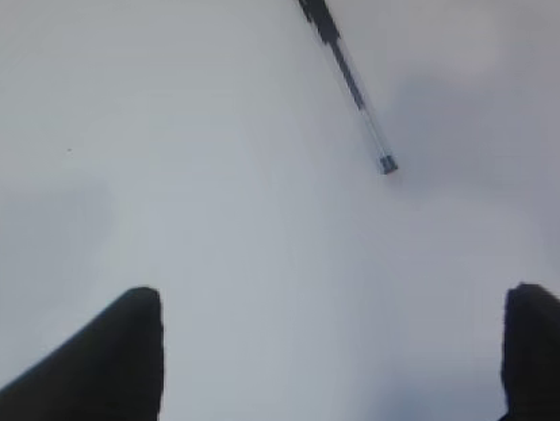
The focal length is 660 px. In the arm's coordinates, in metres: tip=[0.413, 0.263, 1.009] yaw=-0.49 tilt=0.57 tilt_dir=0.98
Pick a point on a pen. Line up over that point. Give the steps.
Pen: pixel (311, 0)
Spot straight below the gripper: (299, 307)
Gap right in the picture: about 0.004 m
Gap up in the picture: about 0.173 m
Picture right, in the arm's axes = (cos(yaw), sin(yaw)) = (cos(-0.49), sin(-0.49)) = (0.882, -0.471)
Picture up, in the arm's axes = (-sin(yaw), cos(yaw)) = (0.471, 0.882)
Move = gap right * picture right + gap up * picture up = 0.004 * (0.882, -0.471) + 0.173 * (0.471, 0.882) = (0.085, 0.151) m
New position = tip + move = (0.413, 0.263) + (0.085, 0.151) = (0.498, 0.414) m
Length of the move = sqrt(0.085^2 + 0.151^2) = 0.173 m
Lined up before moving (within 0.02 m)? 0.173 >= 0.02, so no
